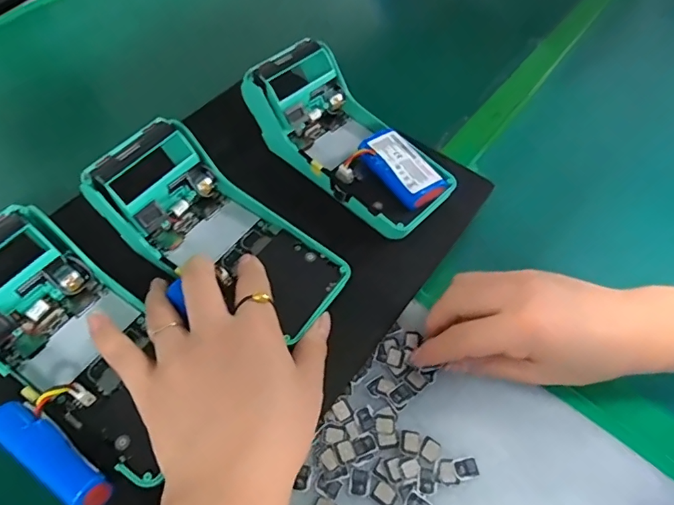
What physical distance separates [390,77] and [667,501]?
161.4 cm

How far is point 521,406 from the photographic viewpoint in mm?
306

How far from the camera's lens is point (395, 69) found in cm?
166.4

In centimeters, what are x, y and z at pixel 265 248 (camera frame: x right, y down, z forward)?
(-5.0, -0.3, 32.4)

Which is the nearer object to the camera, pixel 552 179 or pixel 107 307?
pixel 107 307

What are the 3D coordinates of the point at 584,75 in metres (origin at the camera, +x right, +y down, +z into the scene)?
(0.449, -0.320, 0.843)

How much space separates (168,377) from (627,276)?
3.675ft

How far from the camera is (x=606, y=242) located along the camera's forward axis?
1.044 m

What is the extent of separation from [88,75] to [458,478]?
2.945 feet

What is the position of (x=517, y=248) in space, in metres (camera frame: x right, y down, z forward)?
(0.434, -0.010, 1.121)

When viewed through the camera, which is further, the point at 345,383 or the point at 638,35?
the point at 638,35

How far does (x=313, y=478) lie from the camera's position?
0.277 metres

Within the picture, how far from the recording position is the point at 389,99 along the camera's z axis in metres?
1.755

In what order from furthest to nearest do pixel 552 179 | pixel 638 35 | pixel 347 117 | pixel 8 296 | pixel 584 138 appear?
1. pixel 552 179
2. pixel 584 138
3. pixel 638 35
4. pixel 347 117
5. pixel 8 296

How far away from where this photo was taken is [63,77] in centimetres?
82.6

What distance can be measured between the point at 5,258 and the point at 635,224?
1103 mm

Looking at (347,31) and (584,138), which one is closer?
(584,138)

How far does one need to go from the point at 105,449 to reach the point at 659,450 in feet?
1.108

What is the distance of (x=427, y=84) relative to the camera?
1.668m

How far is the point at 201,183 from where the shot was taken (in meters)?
0.324

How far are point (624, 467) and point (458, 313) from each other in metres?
0.141

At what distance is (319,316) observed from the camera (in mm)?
293

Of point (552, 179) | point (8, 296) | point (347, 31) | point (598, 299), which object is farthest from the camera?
point (347, 31)
